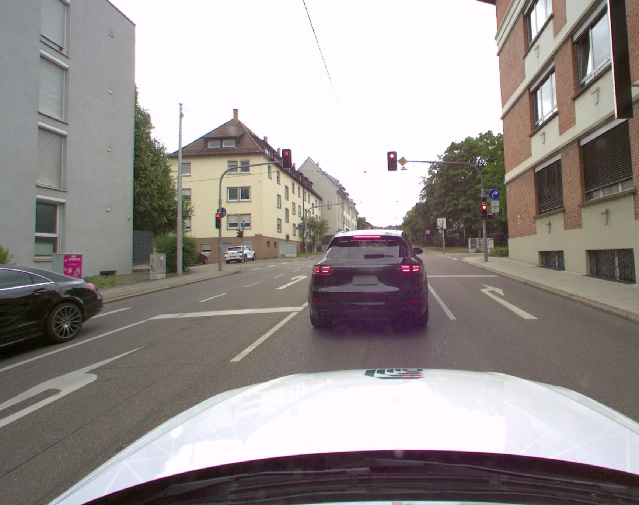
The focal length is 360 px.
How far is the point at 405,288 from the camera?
5.30 meters

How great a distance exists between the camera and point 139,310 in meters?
9.88

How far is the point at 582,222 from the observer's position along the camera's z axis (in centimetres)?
1052

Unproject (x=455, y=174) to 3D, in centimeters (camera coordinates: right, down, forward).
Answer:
(1549, -870, 3814)

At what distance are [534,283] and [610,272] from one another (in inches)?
91.8

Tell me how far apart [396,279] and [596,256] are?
9.20 metres

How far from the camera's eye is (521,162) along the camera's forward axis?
51.3ft

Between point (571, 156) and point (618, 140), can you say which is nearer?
point (618, 140)

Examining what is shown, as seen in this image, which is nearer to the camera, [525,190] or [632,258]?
[632,258]

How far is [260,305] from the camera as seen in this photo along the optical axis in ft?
29.3

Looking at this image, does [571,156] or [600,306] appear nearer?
[600,306]

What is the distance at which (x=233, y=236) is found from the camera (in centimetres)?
3993

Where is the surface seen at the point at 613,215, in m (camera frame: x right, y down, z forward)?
(8.43, -1.02, 8.82)

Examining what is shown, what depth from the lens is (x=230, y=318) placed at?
7607mm

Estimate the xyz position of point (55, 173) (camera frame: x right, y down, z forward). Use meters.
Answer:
(-10.08, -3.15, 16.24)

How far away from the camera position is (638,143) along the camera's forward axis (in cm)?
765

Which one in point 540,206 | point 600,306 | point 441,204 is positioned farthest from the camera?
point 441,204

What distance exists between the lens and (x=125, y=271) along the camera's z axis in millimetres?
19647

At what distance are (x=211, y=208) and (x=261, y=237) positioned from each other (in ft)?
20.1

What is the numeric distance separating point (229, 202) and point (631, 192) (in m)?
36.7

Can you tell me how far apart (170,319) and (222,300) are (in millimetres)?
2076

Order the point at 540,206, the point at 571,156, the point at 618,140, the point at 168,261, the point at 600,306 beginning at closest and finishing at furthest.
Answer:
1. the point at 600,306
2. the point at 618,140
3. the point at 571,156
4. the point at 540,206
5. the point at 168,261

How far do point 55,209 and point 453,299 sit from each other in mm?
15907
